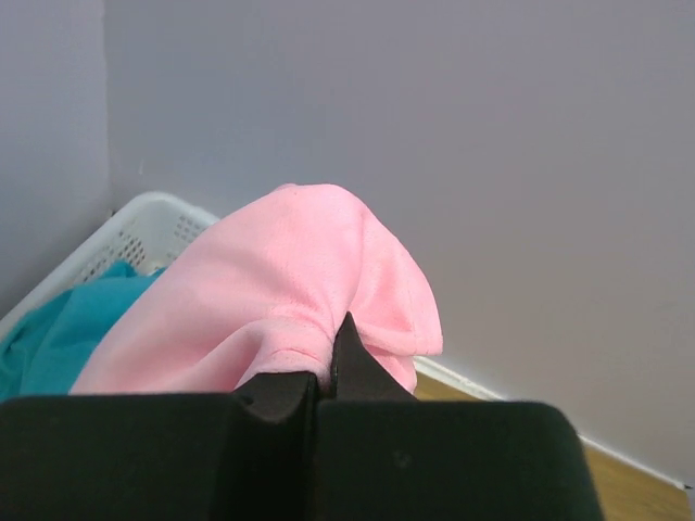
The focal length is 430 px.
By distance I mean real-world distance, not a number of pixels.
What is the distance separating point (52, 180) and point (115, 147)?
97 millimetres

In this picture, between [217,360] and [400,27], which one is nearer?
[217,360]

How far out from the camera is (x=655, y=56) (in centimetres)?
29.2

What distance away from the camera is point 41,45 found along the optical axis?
330 mm

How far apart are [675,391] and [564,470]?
2.452 ft

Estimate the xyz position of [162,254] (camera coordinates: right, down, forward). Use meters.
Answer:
(-0.248, -0.015, 0.559)

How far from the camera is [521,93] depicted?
13.16 inches

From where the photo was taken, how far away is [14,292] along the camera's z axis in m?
0.468

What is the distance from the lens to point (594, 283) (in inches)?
18.80

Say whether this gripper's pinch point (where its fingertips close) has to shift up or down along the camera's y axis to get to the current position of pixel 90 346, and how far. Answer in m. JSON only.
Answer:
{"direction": "down", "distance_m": 0.052}

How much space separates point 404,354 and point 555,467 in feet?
0.371

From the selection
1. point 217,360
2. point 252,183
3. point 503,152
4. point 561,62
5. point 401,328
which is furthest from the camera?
point 252,183

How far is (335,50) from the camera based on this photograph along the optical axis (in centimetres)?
34.7

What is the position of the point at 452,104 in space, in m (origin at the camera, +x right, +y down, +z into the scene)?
(0.086, -0.136, 0.357)

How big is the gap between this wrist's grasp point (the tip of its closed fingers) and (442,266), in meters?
0.393

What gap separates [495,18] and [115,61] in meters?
0.353

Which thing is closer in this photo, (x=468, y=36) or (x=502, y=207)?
(x=468, y=36)

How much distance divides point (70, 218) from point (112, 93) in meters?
0.166

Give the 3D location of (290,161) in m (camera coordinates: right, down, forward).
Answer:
(-0.064, -0.112, 0.454)

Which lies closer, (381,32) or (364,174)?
(381,32)

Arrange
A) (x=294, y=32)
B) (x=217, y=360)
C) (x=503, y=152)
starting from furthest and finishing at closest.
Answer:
(x=503, y=152)
(x=294, y=32)
(x=217, y=360)

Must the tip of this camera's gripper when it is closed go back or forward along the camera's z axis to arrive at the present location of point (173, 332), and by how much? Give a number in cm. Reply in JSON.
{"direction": "back", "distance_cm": 2.3}

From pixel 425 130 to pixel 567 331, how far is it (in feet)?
1.152

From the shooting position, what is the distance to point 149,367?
12.6 cm

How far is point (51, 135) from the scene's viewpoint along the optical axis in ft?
1.299

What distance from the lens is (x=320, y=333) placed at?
0.112 meters

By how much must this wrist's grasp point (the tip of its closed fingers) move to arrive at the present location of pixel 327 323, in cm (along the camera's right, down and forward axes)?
(0.0, -0.3, -3.4)
